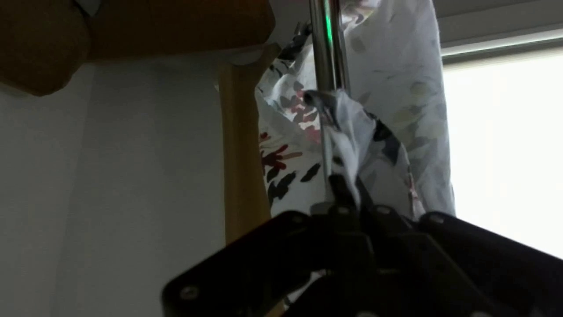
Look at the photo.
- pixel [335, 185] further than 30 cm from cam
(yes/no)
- No
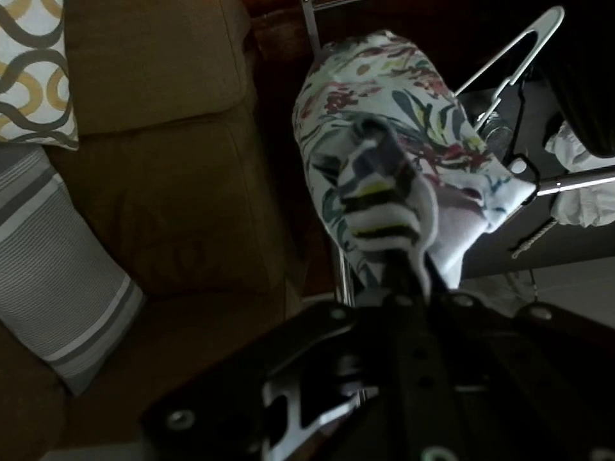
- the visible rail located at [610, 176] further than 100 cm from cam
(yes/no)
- No
